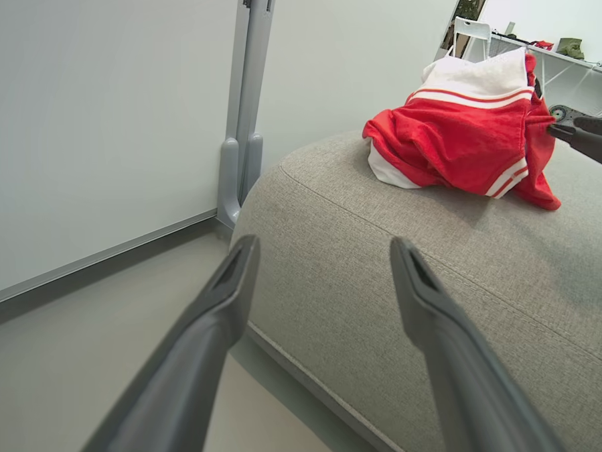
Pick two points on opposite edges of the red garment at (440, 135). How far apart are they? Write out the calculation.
Real size ≈ 17.3 cm
Edge pixels: (371, 141), (545, 128)
Size in the image = √((545 - 371)² + (141 - 128)²) = 174 px
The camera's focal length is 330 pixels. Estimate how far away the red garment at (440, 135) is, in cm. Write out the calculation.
Distance = focal length · real size / size in the image = 330 · 17.3 / 174 = 32.8 cm
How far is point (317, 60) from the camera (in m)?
0.721
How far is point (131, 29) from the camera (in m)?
0.401
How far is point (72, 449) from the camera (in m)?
0.367
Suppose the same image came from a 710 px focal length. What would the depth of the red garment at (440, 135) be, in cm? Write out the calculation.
Distance = focal length · real size / size in the image = 710 · 17.3 / 174 = 70.6 cm
